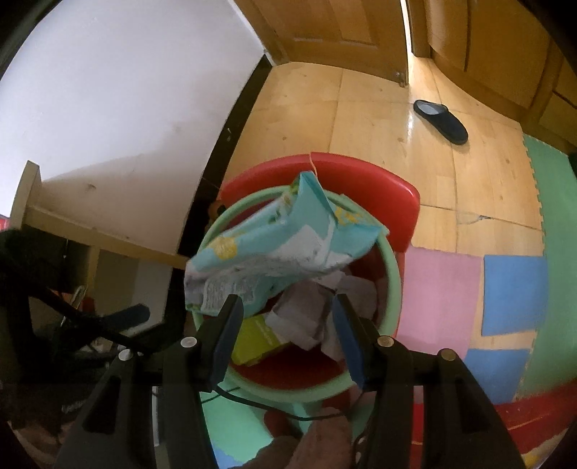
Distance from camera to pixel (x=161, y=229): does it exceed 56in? No.
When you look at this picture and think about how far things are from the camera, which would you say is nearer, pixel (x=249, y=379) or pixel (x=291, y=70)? The nearer one is pixel (x=249, y=379).
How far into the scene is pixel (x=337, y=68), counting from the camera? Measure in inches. Roughly 36.4in.
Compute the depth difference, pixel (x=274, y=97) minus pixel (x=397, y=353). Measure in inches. Pixel (x=274, y=97) sits 37.6in further back.
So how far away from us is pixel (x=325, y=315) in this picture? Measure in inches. I'd say 11.1in.
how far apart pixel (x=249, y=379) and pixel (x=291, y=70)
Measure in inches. ~57.4in
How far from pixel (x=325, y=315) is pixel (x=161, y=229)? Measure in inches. Somewhere around 28.4in.
